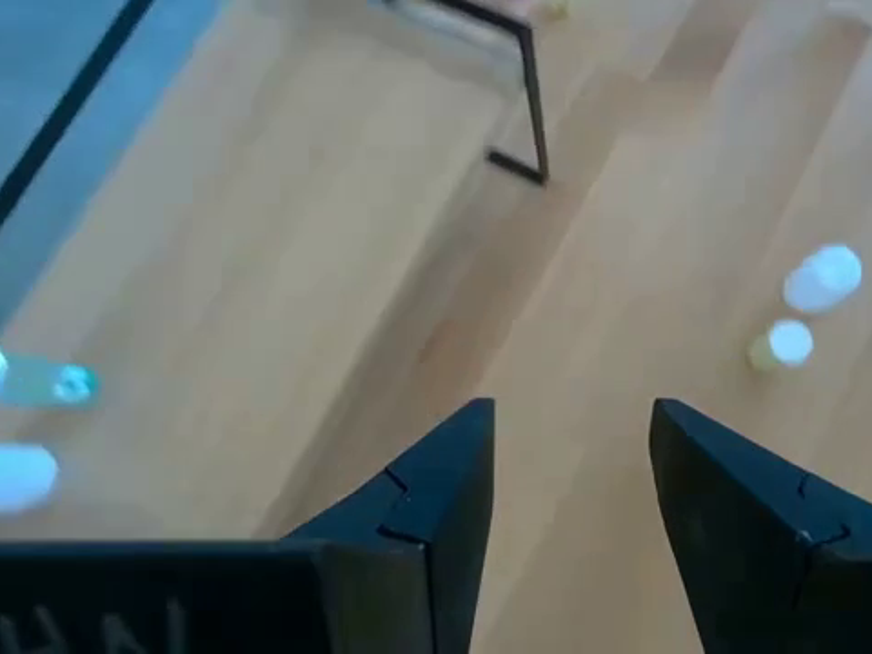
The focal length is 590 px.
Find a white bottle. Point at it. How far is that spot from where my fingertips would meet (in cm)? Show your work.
Where the fingertips would meet: pixel (572, 435), depth: about 11.0 cm
White bottle: pixel (822, 284), depth: about 38.1 cm
Ahead = object depth - fingertip depth = 38.1 - 11.0 = 27.1 cm
Right of the fingertips: about 18.8 cm
Down from the fingertips: about -5.1 cm
Straight-line distance = sqrt(ahead^2 + right^2 + down^2) = sqrt(27.1^2 + 18.8^2 + (-5.1)^2) = 33.4 cm
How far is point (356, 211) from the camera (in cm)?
32.5
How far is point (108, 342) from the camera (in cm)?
32.3
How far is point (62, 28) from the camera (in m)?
1.62
